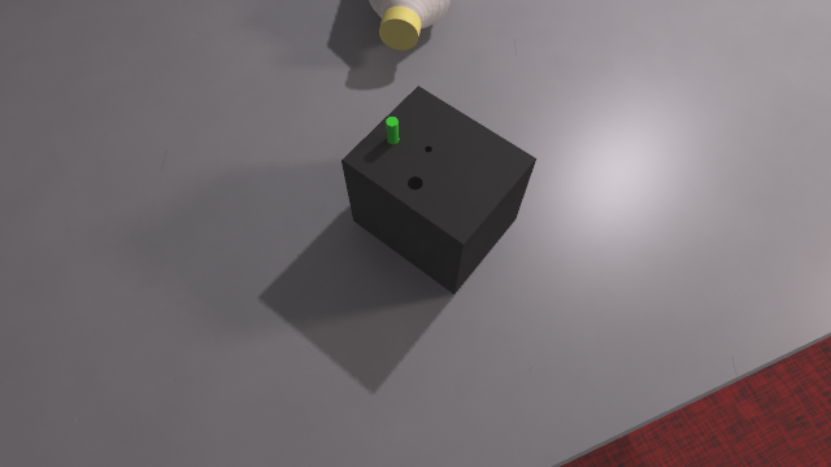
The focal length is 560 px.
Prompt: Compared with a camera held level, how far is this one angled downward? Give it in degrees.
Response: 63°

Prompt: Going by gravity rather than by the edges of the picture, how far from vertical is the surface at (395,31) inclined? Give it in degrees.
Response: 0°

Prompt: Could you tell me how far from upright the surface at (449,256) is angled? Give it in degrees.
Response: 0°

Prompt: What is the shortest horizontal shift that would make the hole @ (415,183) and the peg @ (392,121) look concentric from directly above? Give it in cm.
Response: 3 centimetres

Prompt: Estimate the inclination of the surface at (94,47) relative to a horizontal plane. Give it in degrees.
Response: 0°

